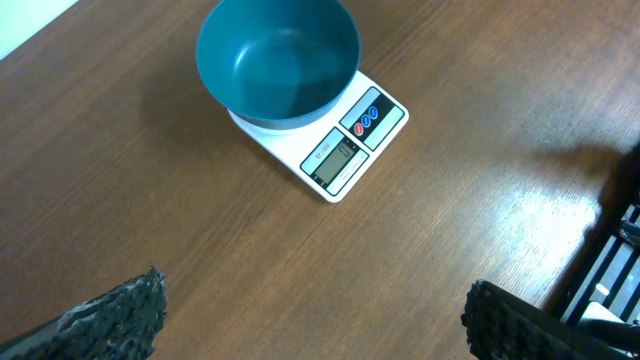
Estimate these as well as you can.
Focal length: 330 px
With respect to the gripper tips, the lateral displacement of the red button is 0.046 meters to the right.
To be in line with the scale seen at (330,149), the fingertips should slide 0.011 meters to the right.
